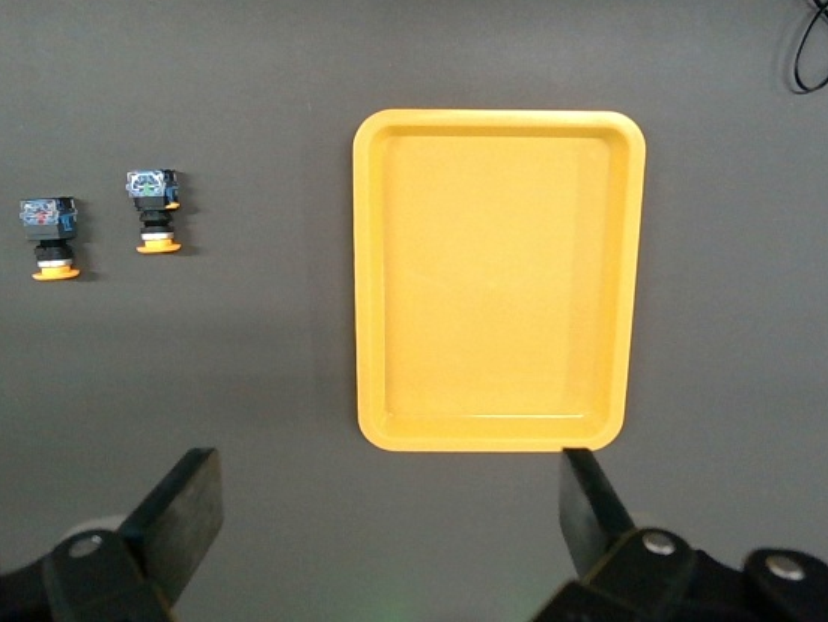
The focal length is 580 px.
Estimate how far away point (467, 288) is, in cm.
57.7
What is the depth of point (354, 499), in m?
0.629
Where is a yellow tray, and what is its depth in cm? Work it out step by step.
Pixel: (497, 216)
Edge pixels: (499, 111), (499, 450)
Span in pixels = 450 - 111 = 339 px
True span ~ 33.3 cm
Depth = focal length * true span / span in pixels = 580 * 33.3 / 339 = 57.0 cm
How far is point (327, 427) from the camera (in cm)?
61.2
